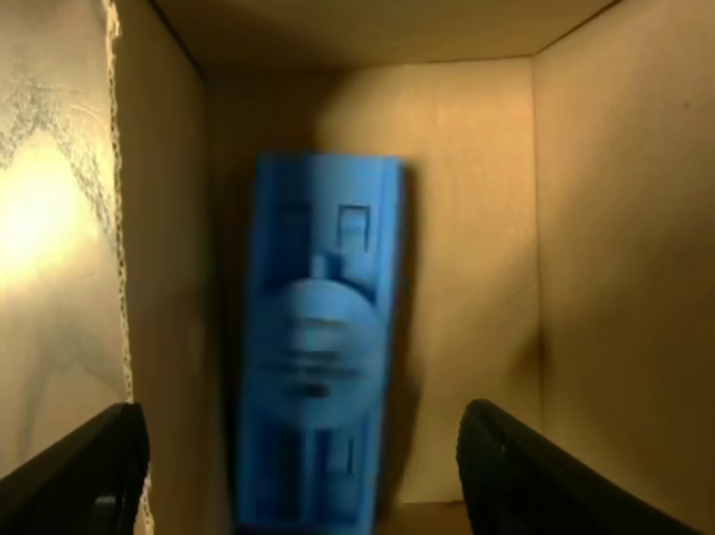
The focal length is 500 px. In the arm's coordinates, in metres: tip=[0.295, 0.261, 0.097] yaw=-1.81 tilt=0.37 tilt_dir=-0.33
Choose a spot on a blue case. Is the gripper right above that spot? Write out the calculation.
Blue case: at (327, 198)
Going straight down, the gripper lands at: (293, 343)
Gap right in the picture ≈ 0.011 m
Gap up in the picture ≈ 0.050 m
Picture right, in the arm's axes = (cos(yaw), sin(yaw)) = (cos(-1.81), sin(-1.81)) = (-0.237, -0.972)
Picture up, in the arm's axes = (-sin(yaw), cos(yaw)) = (0.972, -0.237)
Move = gap right * picture right + gap up * picture up = 0.011 * (-0.237, -0.972) + 0.050 * (0.972, -0.237) = (0.046, -0.023) m
Goal = tip + move = (0.295, 0.261) + (0.046, -0.023) = (0.341, 0.238) m
Distance to move = sqrt(0.046^2 + (-0.023)^2) = 0.051 m
Lined up (within 0.02 m)? 0.051 >= 0.02, so no
